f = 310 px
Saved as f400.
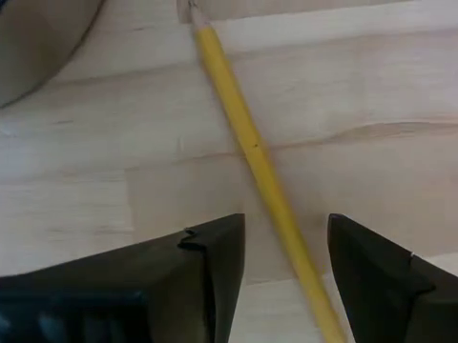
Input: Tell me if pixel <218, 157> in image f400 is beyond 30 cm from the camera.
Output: No.
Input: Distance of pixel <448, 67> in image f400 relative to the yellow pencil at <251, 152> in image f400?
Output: ~7.8 cm.
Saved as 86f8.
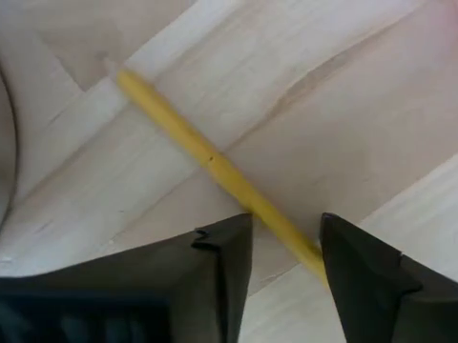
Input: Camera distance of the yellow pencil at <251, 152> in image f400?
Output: ~10.6 cm.
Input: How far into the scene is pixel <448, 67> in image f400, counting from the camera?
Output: ~10.6 cm.
